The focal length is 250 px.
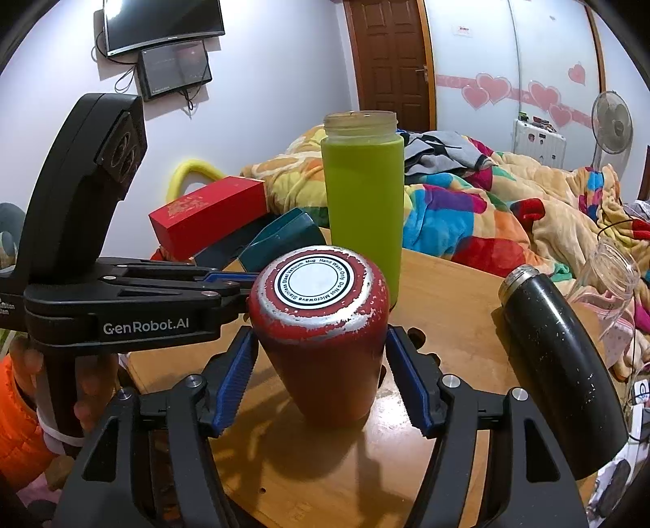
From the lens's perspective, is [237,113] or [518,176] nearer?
[518,176]

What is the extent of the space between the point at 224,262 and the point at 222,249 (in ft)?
0.110

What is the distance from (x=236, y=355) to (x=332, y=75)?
2.724 m

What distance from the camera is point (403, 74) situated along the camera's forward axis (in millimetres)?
1874

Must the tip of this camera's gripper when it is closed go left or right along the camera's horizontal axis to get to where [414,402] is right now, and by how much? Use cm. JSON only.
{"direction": "right", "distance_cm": 3.2}

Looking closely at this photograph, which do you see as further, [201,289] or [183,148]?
[183,148]

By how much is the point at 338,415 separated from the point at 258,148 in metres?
1.745

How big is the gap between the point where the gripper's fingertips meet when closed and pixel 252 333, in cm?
3.8

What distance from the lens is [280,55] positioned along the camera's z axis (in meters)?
1.375

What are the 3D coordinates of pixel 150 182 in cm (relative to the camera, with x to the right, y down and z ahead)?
(-84.6, -44.4, 100.6)

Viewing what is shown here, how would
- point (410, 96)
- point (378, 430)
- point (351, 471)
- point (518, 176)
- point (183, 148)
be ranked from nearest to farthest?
point (351, 471) → point (378, 430) → point (518, 176) → point (183, 148) → point (410, 96)

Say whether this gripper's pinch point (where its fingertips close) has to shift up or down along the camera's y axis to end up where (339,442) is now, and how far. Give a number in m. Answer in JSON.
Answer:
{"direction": "down", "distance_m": 0.091}

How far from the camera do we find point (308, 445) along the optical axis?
155 millimetres

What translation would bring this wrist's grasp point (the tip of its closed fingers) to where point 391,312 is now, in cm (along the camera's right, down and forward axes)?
(7.3, 0.7, 11.8)

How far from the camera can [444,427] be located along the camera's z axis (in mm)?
56

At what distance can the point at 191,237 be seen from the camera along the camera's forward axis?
49.7cm

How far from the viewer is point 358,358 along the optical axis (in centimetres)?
9.2

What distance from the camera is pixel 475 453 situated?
0.123 metres

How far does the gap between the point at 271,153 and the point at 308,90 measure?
747 mm

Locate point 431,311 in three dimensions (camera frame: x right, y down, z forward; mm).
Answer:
(116, 43, 240)

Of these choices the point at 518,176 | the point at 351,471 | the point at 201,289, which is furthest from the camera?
the point at 518,176

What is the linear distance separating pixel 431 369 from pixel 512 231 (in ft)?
1.602

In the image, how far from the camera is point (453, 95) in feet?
4.606

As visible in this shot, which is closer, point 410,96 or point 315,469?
point 315,469

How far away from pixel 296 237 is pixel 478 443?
26.1cm

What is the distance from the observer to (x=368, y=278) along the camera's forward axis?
98mm

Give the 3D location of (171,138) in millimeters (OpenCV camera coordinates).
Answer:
(-770, -688, 1019)
